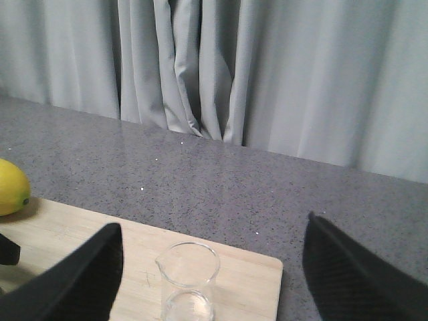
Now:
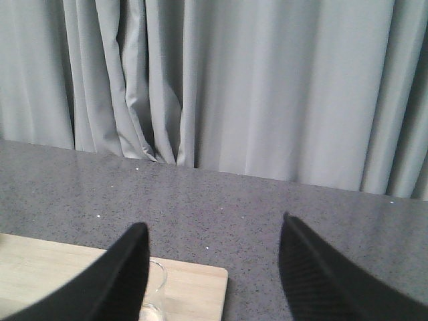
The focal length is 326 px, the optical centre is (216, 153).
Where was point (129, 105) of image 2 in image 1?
[177, 74]
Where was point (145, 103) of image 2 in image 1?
[194, 73]
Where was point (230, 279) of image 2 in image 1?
[284, 271]
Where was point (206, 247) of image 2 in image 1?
[256, 233]
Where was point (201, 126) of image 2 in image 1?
[252, 101]
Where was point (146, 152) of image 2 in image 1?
[192, 126]
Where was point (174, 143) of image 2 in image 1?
[221, 118]
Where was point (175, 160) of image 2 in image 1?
[222, 136]
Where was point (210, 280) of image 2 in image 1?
[263, 270]
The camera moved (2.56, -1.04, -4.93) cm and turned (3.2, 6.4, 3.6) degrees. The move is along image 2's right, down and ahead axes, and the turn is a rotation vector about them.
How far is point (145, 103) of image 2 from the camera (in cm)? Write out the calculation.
Same point in image 1: (194, 73)
Lens distortion: small
With the camera's turn undone = (194, 73) rotated by (-3.2, -6.4, -3.6) degrees = (153, 94)
Disparity in y = 94 - 103 = -9 px, too small to triangulate
Estimated depth ≈ 68.6 cm
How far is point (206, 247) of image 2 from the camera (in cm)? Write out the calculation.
Same point in image 1: (256, 233)
Lens distortion: small
With the camera's turn undone = (256, 233) rotated by (-3.2, -6.4, -3.6) degrees = (225, 250)
Disparity in x = 225 - 206 = 19 px
Pixels from centre = 225 - 216 = 9 px
Depth = (focal length * move right - pixels from centre * move ahead) / disparity = (326 * 2.56 - 9 * (-4.93)) / 19 = (834.56 - (-44.37)) / 19 = 878.93 / 19 = 46.3 cm
